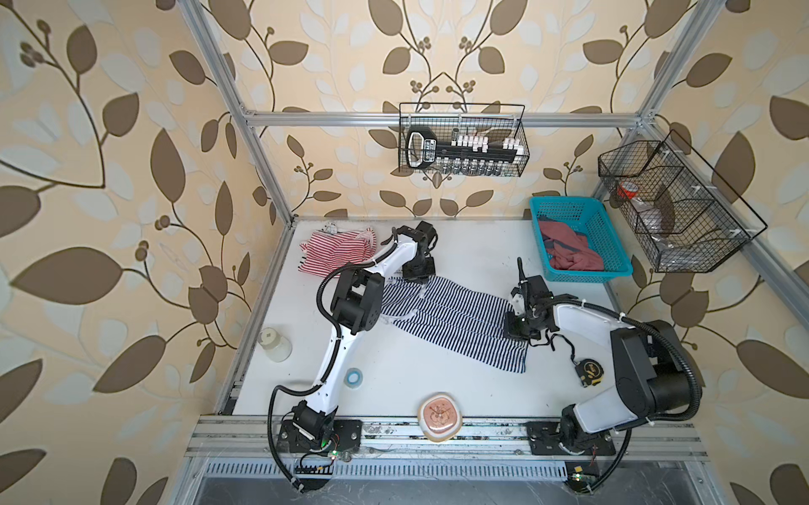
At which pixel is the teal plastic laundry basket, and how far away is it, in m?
(580, 242), 1.133 m
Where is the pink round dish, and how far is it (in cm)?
(440, 417), 76.1 cm
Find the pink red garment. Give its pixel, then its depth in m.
(562, 257), 1.058 m
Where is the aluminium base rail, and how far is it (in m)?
(485, 450), 0.746 m
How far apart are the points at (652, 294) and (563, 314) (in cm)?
46.1
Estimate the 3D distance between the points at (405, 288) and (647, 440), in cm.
74.4
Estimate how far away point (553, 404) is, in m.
0.805
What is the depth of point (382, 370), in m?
0.860
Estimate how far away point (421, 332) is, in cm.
92.4
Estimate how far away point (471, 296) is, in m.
0.995
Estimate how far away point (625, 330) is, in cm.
49.4
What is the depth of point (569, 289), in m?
1.022
